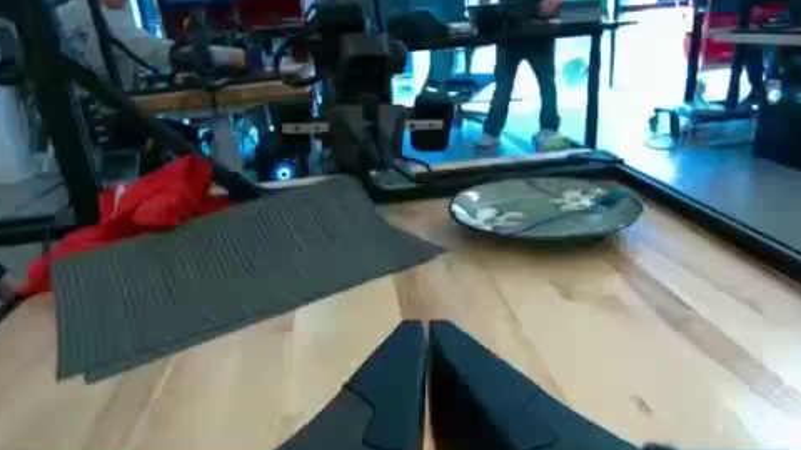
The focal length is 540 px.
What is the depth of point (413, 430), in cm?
6.4
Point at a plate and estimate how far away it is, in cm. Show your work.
Location: (549, 209)
Endpoints: (449, 209), (641, 209)
Size in pixels = 641 - 449 = 192 px
Physical size ~ 21.5 cm
Depth = focal length * physical size / size in pixels = 540 * 21.5 / 192 = 60.5 cm
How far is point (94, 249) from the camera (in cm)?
59.7
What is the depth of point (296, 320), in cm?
48.1
